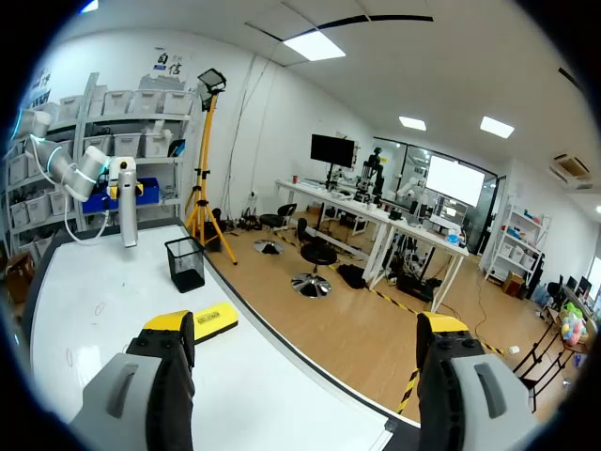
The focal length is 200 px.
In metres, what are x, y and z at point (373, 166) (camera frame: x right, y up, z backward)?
(1.312, 1.223, -3.548)

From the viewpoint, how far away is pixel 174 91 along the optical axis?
3.781 ft

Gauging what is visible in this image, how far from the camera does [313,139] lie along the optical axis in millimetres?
2495

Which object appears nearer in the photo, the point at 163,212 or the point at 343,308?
the point at 343,308

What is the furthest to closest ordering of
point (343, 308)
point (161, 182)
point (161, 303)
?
1. point (161, 182)
2. point (343, 308)
3. point (161, 303)

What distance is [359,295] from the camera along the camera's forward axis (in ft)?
5.882

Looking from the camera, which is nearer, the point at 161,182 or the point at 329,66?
the point at 161,182

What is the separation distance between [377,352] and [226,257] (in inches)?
65.67

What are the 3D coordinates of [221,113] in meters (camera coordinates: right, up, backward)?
(-1.111, 1.537, -2.112)

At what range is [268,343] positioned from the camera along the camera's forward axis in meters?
0.313

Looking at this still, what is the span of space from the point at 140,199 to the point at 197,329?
5.745 ft

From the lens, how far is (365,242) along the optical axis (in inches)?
125.77

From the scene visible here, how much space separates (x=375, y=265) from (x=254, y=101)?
8.912 ft

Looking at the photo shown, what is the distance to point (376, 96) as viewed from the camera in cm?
297.9

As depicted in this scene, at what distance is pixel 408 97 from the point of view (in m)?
2.521

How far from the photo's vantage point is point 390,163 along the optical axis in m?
5.145

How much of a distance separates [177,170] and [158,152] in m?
0.516

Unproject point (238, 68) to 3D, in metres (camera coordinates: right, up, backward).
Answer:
(-0.930, 2.230, -1.933)

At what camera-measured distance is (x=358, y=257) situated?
2557 millimetres

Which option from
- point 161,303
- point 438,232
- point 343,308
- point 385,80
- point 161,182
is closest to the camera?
point 161,303

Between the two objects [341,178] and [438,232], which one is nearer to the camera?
[438,232]

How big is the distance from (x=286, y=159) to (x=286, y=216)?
4.789ft

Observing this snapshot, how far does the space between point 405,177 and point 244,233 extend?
465.2 cm
